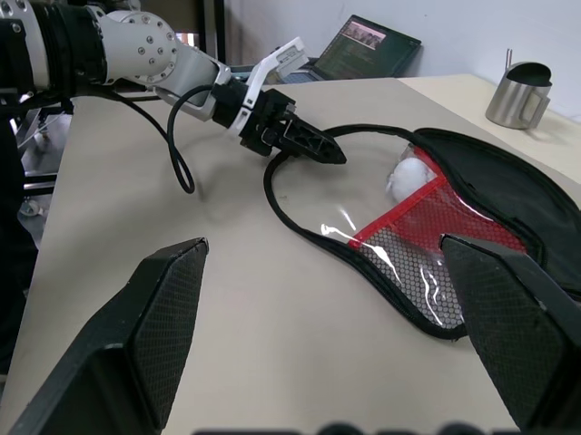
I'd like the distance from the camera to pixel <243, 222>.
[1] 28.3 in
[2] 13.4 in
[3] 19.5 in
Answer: [2] 13.4 in
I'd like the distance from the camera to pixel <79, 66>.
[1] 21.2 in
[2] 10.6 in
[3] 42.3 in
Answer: [2] 10.6 in
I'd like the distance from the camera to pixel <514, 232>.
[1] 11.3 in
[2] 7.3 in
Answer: [1] 11.3 in
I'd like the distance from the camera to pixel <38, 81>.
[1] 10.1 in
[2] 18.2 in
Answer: [1] 10.1 in
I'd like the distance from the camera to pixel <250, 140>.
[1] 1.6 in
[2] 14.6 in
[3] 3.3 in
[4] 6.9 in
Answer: [2] 14.6 in
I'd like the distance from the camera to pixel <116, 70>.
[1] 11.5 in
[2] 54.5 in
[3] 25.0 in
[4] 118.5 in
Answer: [1] 11.5 in
